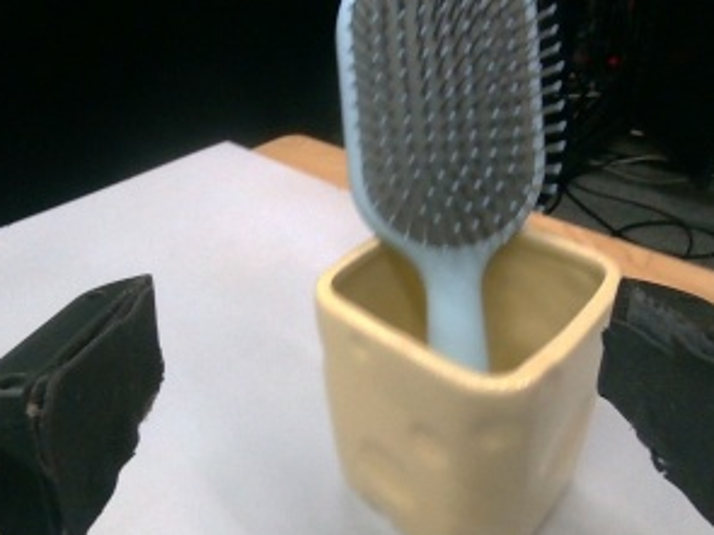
camera-to-surface at (514, 190) distance:
0.19 metres
d(the surface at (507, 376), the surface at (352, 466)):
0.10 metres
measured depth of the surface at (221, 122):
0.86 metres
the surface at (78, 398) distance from viewpoint:
0.06 metres
the surface at (507, 376) camera distance:
0.14 metres
the surface at (630, 27) distance from the surface at (221, 122):
1.62 metres
